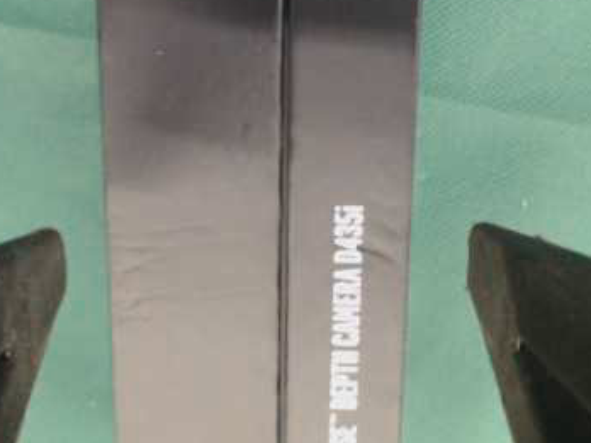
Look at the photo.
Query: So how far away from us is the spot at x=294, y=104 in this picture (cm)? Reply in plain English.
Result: Looking through the camera, the spot at x=294, y=104 is about 17.4 centimetres away.
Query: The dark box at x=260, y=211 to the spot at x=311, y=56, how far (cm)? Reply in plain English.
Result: The segment joining the dark box at x=260, y=211 and the spot at x=311, y=56 has a length of 2.7 centimetres.
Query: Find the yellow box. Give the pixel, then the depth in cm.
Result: I don't see any yellow box in this image.
